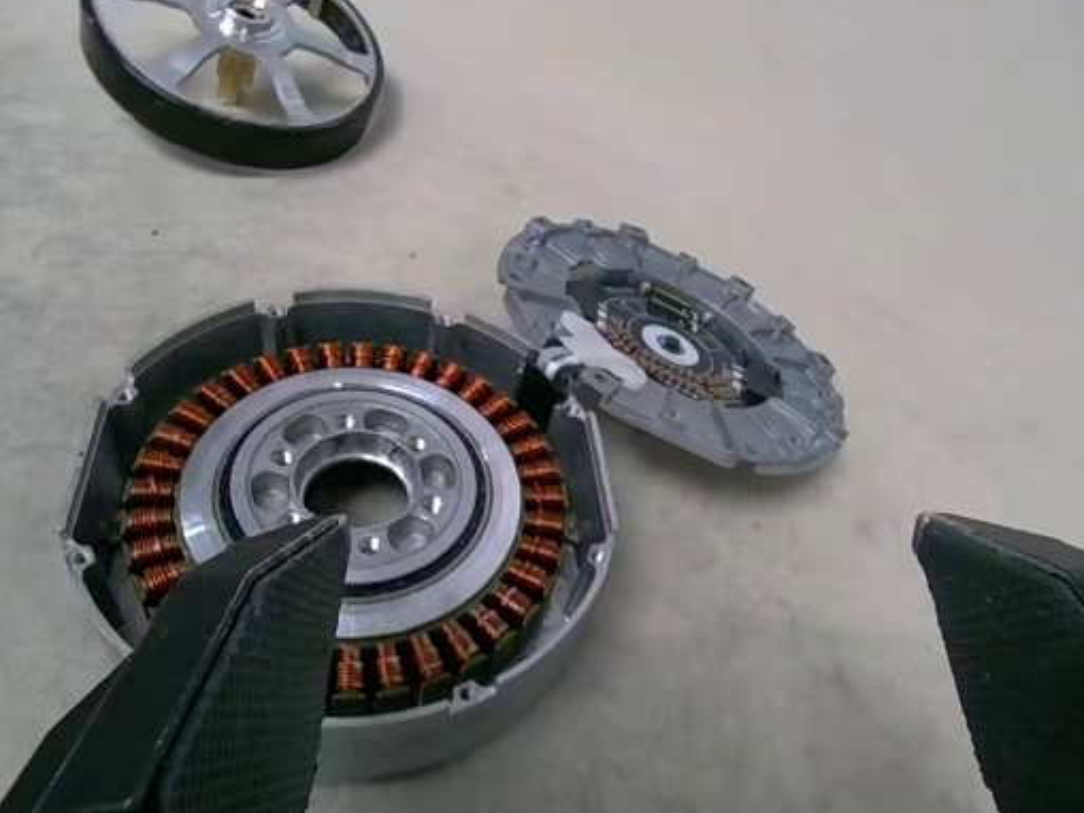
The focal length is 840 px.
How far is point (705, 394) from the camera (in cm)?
15.1
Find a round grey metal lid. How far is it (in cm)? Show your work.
Position in the image: (682, 356)
Edges: (500, 258), (847, 431)
Span in the image = sqrt((847 - 500)^2 + (431 - 258)^2) = 388 px
Physical span: about 7.1 cm
Depth = focal length * physical span / span in the image = 840 * 7.1 / 388 = 15.4 cm
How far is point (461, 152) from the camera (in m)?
0.196
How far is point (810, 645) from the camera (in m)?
0.132
